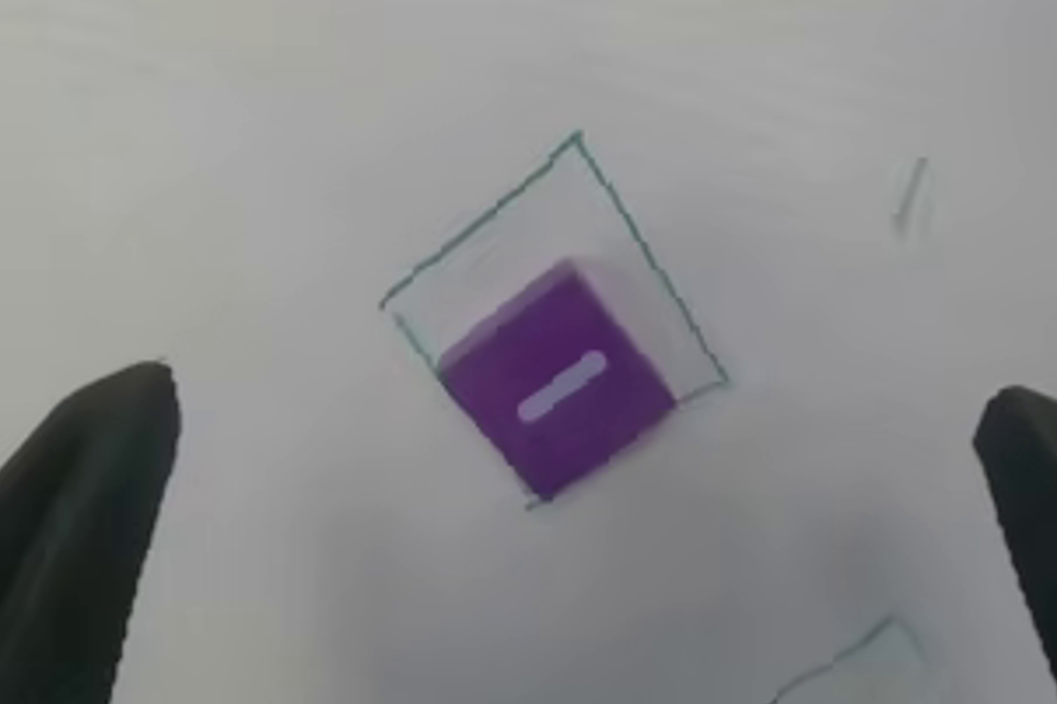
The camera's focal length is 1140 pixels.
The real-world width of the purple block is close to 2.9 centimetres.
